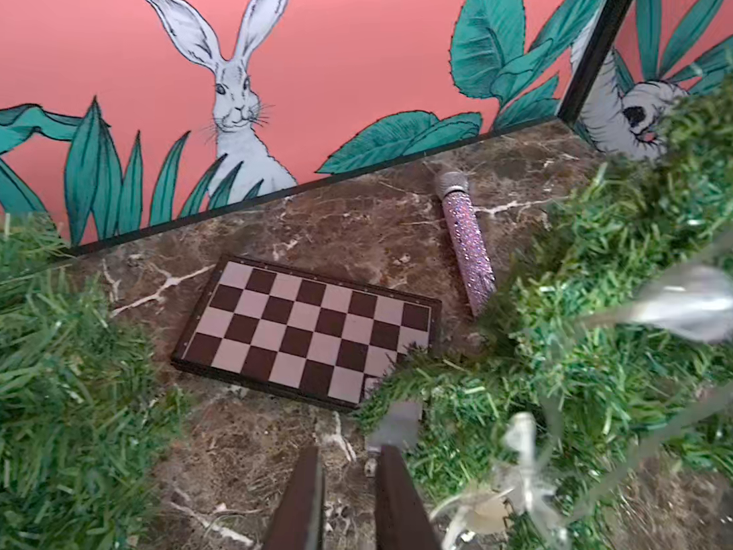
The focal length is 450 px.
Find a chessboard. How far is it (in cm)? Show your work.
Position in the image: (307, 339)
Edges: (292, 397), (319, 276)
Span in the image = √((319 - 292)² + (397 - 276)²) = 124 px
Physical span ≈ 13.8 cm
Depth = focal length × physical span / span in the image = 450 × 13.8 / 124 = 50.1 cm
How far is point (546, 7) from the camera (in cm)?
75.3
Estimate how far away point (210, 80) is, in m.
0.574
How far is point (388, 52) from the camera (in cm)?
67.0
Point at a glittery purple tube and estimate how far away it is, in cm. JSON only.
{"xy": [468, 241], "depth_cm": 60.8}
